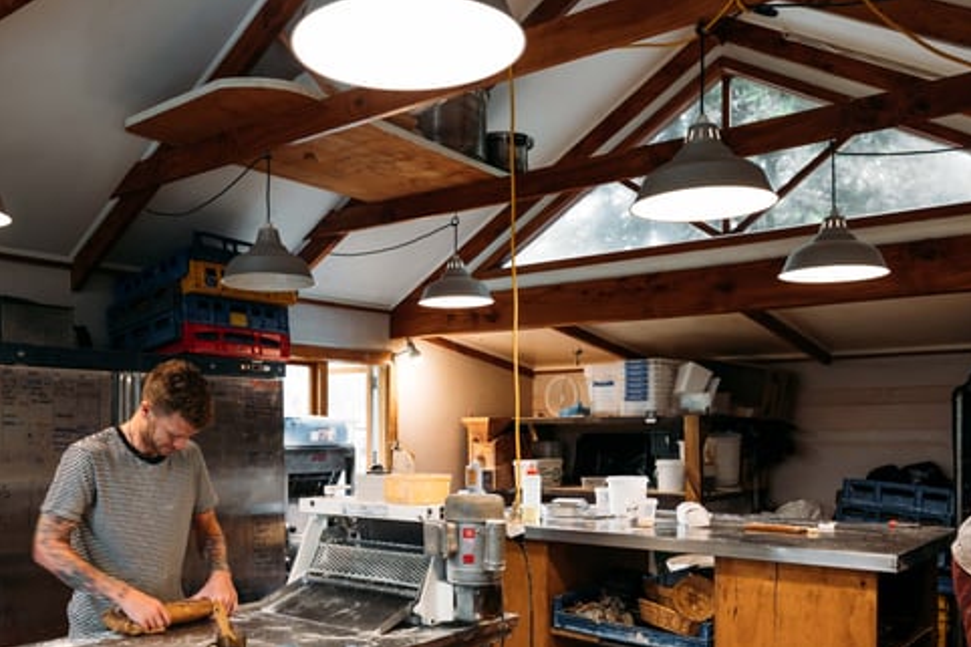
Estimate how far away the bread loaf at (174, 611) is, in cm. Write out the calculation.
Endpoints: (105, 625), (214, 610)
Actual size ≈ 29.7 cm
Size in the image = √((214 − 105)² + (625 − 610)²) = 110 px
Focal length ≈ 880 px
Depth = focal length × actual size ÷ size in the image = 880 × 29.7 ÷ 110 = 237.6 cm
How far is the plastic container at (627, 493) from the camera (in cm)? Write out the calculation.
Endpoints: (605, 481), (648, 481)
Actual size ≈ 19.1 cm
Size in the image = 648 − 605 = 43 px
Depth = focal length × actual size ÷ size in the image = 880 × 19.1 ÷ 43 = 390.9 cm
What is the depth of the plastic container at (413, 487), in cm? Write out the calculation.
Endpoints: (383, 488), (451, 490)
Actual size ≈ 20.1 cm
Size in the image = √((451 − 383)² + (490 − 488)²) = 68 px
Depth = focal length × actual size ÷ size in the image = 880 × 20.1 ÷ 68 = 260.1 cm
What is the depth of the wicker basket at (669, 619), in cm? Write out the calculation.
Endpoints: (637, 608), (699, 630)
Actual size ≈ 25.3 cm
Size in the image = √((699 − 637)² + (630 − 608)²) = 66 px
Depth = focal length × actual size ÷ size in the image = 880 × 25.3 ÷ 66 = 337.3 cm
